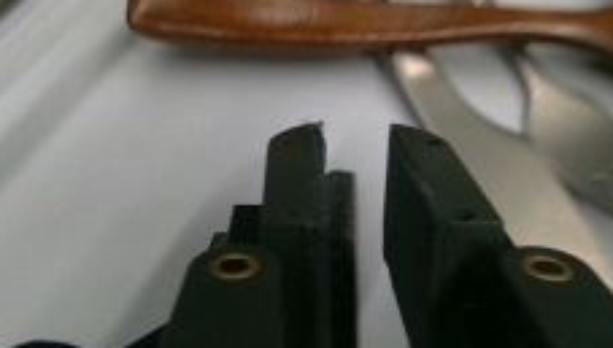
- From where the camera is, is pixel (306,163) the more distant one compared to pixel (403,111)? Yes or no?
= no
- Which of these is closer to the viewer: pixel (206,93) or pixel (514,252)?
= pixel (514,252)
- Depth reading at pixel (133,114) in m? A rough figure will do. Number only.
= 0.14
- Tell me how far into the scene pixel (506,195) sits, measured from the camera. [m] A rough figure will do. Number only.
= 0.13
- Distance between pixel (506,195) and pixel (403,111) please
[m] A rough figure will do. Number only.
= 0.03
